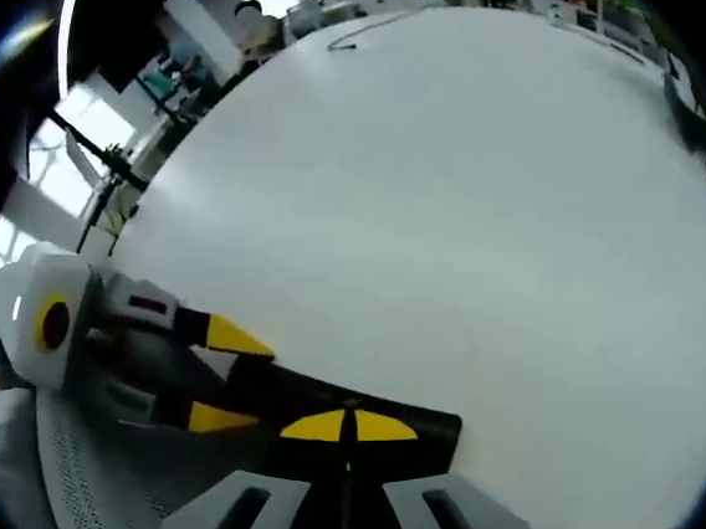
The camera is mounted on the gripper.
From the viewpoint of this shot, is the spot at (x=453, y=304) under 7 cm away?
nope
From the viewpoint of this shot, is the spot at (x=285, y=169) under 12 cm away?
nope
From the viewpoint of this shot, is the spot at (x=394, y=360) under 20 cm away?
yep
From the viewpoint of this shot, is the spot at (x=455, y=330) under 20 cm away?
yep
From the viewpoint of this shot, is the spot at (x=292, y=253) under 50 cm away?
yep
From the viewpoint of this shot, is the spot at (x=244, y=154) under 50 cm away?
yep
